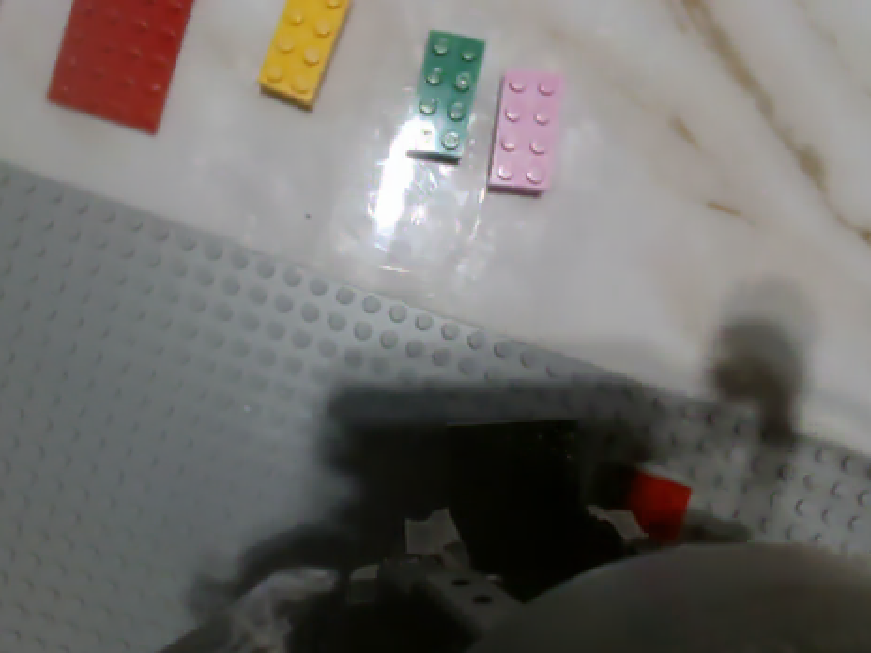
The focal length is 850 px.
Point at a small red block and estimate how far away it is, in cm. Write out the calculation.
Location: (659, 498)
Opposite edges: (628, 498), (683, 517)
Span in pixels = sqrt((683 - 628)**2 + (517 - 498)**2) = 58 px
Physical span ~ 1.5 cm
Depth = focal length * physical span / span in pixels = 850 * 1.5 / 58 = 22.0 cm
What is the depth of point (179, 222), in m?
0.245
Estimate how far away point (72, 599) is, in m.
0.252
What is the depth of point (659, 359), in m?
0.245
